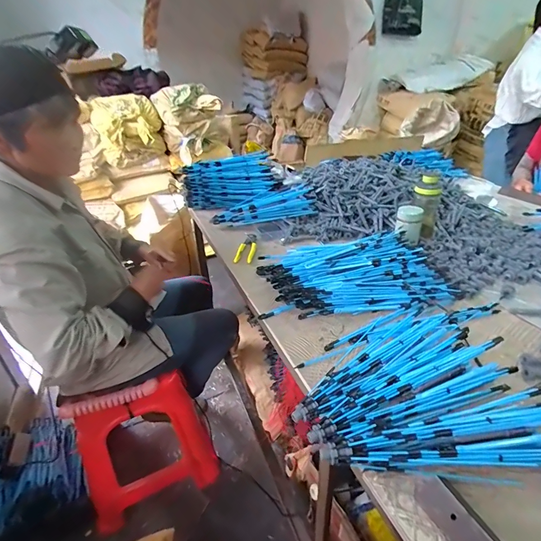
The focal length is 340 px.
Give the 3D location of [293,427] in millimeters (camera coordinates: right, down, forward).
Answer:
(78, 535, 1147)

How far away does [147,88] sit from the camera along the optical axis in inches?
78.47

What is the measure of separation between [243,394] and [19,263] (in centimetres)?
90.5

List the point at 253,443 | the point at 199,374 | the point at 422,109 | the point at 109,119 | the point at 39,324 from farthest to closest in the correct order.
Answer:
1. the point at 422,109
2. the point at 109,119
3. the point at 253,443
4. the point at 199,374
5. the point at 39,324

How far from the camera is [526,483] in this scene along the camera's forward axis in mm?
411

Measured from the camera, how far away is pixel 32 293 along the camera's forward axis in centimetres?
60.7

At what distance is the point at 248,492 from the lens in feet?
3.58

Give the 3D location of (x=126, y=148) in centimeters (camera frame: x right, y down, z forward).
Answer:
(-83.5, -70.7, 195.1)

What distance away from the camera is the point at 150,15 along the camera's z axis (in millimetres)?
1951

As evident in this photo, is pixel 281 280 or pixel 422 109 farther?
pixel 422 109

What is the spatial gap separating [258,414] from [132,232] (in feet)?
4.84

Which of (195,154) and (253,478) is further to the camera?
(195,154)

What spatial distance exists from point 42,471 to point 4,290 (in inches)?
26.10

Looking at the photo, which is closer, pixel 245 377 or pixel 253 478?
pixel 253 478

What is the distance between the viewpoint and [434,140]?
2343mm

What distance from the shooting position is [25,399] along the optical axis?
1380 millimetres

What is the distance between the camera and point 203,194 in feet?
4.03

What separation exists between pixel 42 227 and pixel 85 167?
1488 millimetres

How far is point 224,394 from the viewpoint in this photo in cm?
145.7

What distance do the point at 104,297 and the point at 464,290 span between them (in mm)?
857

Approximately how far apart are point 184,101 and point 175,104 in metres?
0.06

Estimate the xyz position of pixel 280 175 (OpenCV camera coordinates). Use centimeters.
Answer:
(3.9, -38.6, 136.3)

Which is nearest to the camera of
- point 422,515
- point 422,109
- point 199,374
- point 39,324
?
point 422,515
